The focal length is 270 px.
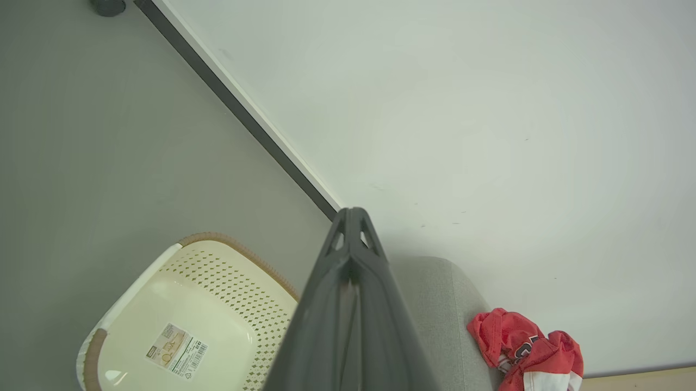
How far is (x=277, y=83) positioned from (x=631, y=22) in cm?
70.3

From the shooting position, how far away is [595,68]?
492 mm

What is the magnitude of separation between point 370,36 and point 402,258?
2.199 ft

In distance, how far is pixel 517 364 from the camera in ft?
1.742

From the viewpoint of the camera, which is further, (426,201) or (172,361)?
(426,201)

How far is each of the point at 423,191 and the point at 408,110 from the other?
0.234 m

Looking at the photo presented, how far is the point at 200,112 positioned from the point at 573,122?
0.848 meters

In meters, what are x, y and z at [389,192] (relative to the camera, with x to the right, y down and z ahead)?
(0.112, -0.038, 0.751)

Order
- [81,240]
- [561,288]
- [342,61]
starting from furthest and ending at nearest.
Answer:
[561,288], [342,61], [81,240]

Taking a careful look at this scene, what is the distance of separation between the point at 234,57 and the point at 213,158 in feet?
0.772

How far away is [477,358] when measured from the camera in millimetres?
541

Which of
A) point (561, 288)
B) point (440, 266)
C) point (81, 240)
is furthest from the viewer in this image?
point (561, 288)

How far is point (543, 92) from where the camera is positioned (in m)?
0.536

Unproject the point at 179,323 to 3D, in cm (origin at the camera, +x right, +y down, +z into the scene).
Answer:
(-28.7, 19.9, 42.6)

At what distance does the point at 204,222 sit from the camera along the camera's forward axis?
0.525 meters

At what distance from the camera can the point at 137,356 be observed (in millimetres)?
361

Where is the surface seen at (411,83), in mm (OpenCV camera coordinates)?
(132, -267, 568)

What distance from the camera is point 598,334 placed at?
3.377ft

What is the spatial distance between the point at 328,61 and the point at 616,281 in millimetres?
1124

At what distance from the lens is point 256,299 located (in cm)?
47.2

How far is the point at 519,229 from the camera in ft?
2.510

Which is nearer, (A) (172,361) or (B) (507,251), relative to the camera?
(A) (172,361)
